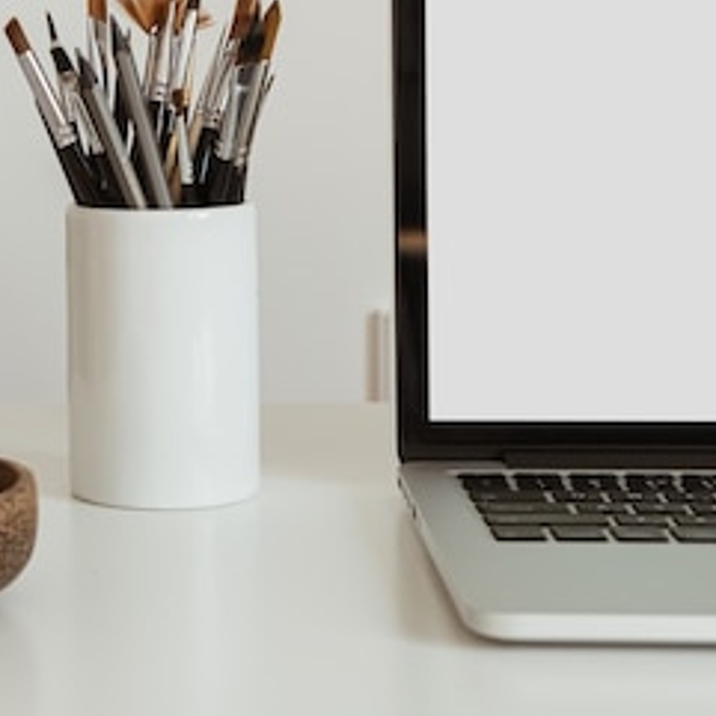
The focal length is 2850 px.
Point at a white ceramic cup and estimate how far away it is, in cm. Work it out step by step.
Location: (161, 355)
Edge pixels: (161, 212), (164, 506)
Apparent size = √((164 − 161)² + (506 − 212)²) = 294 px
Real size ≈ 11.7 cm
Depth = focal length × real size ÷ apparent size = 2850 × 11.7 ÷ 294 = 113.4 cm
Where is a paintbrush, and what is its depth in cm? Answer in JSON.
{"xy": [221, 81], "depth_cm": 114.8}
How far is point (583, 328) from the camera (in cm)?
114.3
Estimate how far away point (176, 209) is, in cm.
114.8
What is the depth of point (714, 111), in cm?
114.2
